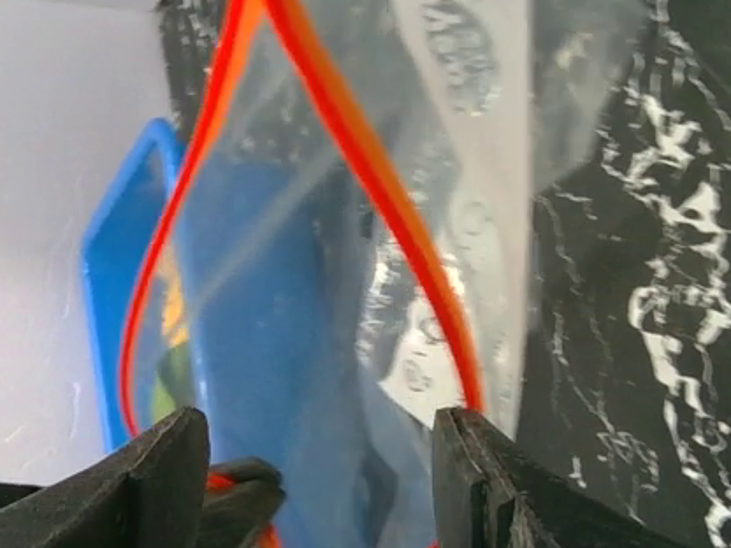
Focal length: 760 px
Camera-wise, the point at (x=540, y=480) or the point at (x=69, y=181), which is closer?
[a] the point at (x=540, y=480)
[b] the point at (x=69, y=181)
a
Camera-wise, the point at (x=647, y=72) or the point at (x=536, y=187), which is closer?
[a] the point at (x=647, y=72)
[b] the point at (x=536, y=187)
a
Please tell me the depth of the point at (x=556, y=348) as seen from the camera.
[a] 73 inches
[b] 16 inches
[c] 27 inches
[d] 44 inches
b
